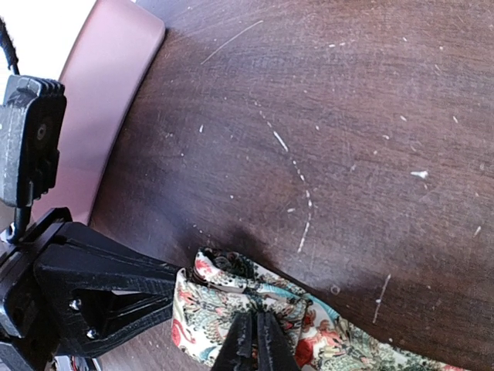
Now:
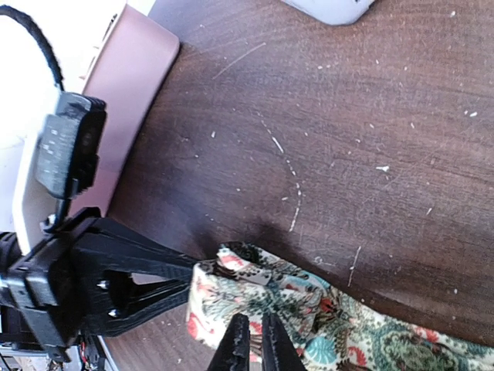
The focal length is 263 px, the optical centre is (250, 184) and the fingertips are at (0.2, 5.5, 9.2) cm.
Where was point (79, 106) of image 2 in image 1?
[28, 90]
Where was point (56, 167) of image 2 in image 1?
[5, 169]
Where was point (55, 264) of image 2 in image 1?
[15, 289]
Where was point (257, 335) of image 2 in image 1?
out of view
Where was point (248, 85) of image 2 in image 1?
[242, 69]
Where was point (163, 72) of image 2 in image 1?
[146, 60]
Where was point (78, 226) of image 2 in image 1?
[41, 235]
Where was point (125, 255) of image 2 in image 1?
[96, 271]
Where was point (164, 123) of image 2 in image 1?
[147, 116]
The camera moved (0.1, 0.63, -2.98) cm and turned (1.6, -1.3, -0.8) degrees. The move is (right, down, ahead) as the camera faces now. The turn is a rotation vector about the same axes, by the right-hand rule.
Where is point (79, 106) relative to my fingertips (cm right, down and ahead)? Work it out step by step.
Same point in image 1: (28, 90)
Lens distortion: too large to triangulate
Estimated depth ≈ 10.4 cm
Right of the camera ≈ -8.2 cm
Down from the camera ≈ -3.7 cm
Offset = (right, down, depth) - fingertips = (-8.2, -3.7, 10.4) - (0.2, 5.5, 9.2) = (-8.4, -9.2, 1.2) cm
Between the fingers? no
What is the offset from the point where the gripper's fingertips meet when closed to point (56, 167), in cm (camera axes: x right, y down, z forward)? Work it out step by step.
Same point in image 1: (5, 169)
Lens distortion: too large to triangulate
Estimated depth ≈ 10.4 cm
Right of the camera ≈ -9.5 cm
Down from the camera ≈ -0.8 cm
Offset = (right, down, depth) - fingertips = (-9.5, -0.8, 10.4) - (0.2, 5.5, 9.2) = (-9.7, -6.3, 1.2) cm
Between the fingers? no
